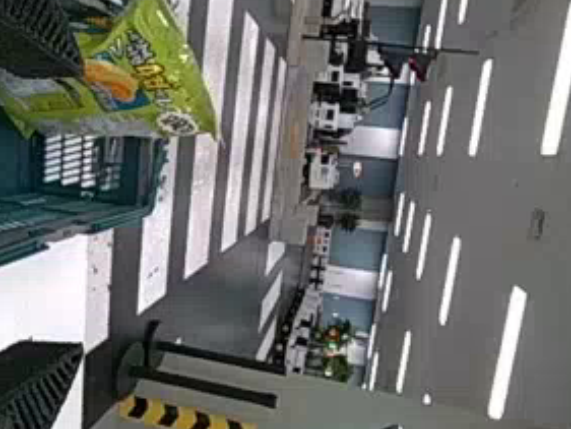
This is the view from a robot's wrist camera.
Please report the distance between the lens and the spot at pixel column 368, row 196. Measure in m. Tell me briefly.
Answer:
Around 14.66m.
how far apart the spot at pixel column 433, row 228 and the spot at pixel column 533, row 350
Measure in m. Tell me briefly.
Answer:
It's about 4.61m.
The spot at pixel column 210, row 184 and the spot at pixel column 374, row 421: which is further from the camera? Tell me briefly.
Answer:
the spot at pixel column 210, row 184
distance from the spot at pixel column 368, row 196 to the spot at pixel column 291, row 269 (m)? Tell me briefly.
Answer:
Close to 5.13m.
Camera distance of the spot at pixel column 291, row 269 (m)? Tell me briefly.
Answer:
Depth: 10.65m.
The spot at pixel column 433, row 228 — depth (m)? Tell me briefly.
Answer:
8.07m from the camera.
